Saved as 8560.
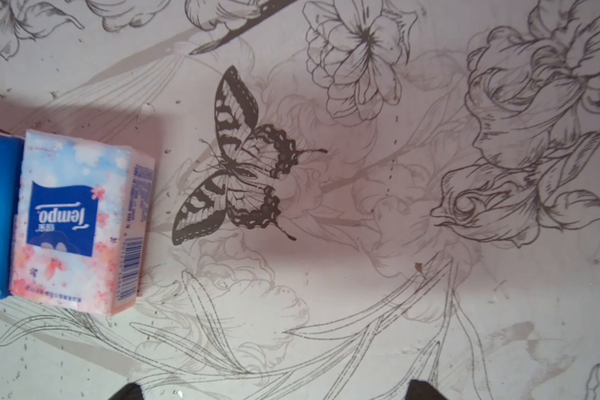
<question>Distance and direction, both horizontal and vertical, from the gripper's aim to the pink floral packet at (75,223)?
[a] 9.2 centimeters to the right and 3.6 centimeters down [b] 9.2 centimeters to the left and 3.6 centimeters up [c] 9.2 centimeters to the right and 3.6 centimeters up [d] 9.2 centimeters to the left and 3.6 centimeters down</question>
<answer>[b]</answer>
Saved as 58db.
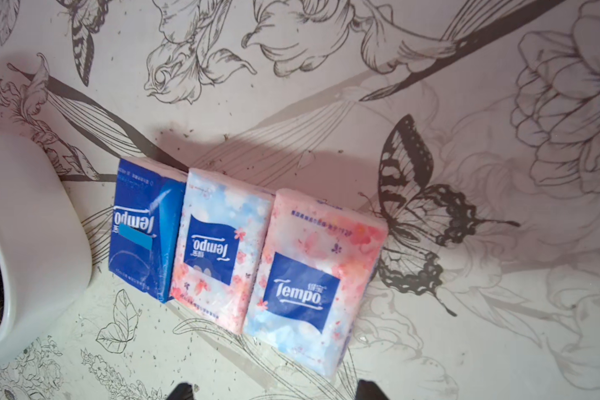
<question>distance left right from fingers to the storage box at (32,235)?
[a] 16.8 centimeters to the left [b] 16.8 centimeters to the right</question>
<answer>[a]</answer>
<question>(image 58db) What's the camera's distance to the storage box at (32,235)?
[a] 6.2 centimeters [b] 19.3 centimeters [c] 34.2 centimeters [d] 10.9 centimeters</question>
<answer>[b]</answer>
